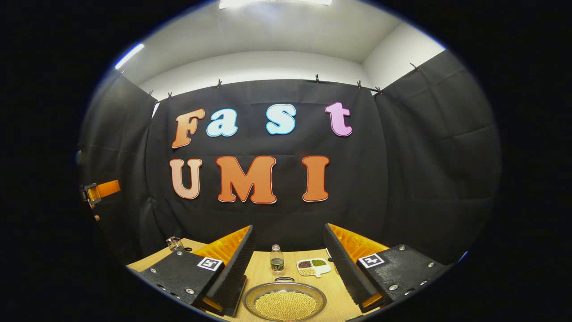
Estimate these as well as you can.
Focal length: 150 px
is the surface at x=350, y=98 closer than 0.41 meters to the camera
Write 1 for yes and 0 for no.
0
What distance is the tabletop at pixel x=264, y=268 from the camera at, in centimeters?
49.5 centimeters
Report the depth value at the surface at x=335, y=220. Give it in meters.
0.739 meters
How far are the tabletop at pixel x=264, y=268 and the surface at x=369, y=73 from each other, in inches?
87.5 inches
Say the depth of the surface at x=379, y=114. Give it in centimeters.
85.0 centimeters
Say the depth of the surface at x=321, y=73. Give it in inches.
42.1 inches
